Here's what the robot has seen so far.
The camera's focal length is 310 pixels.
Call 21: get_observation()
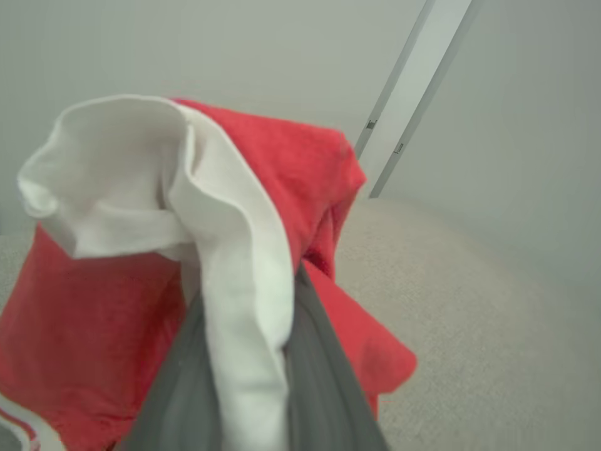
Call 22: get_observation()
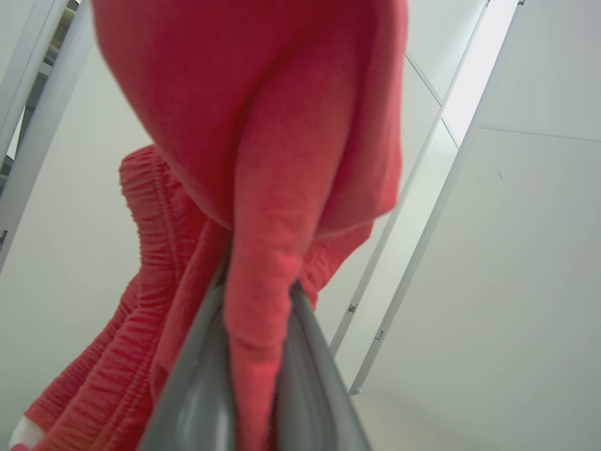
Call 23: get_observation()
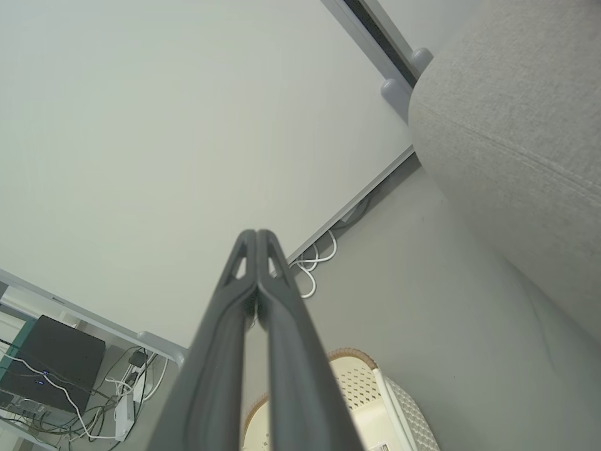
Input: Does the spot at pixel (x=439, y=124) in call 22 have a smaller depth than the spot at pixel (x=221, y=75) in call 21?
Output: nope
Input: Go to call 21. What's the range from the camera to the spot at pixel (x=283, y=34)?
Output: 25.7 in
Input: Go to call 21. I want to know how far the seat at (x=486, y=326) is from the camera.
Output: 15.2 in
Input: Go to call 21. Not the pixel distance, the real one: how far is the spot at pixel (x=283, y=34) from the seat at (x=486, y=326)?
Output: 25.5 in
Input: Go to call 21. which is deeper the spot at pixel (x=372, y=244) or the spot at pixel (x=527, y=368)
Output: the spot at pixel (x=372, y=244)
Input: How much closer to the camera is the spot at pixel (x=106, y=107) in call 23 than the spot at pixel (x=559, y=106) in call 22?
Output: 13.9 in
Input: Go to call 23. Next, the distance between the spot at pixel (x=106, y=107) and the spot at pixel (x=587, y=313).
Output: 29.4 in
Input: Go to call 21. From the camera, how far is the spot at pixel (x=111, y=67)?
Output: 17.4 in
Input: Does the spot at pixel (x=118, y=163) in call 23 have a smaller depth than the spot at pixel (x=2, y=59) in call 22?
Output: nope
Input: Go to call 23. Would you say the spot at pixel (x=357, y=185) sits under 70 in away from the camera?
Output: yep
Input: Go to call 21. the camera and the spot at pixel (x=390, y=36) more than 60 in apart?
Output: nope
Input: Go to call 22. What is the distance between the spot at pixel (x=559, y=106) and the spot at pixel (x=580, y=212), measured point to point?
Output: 12.0 in
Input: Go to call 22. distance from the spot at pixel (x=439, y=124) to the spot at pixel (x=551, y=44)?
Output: 14.2 in
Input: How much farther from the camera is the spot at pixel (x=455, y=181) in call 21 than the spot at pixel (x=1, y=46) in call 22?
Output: 24.4 in
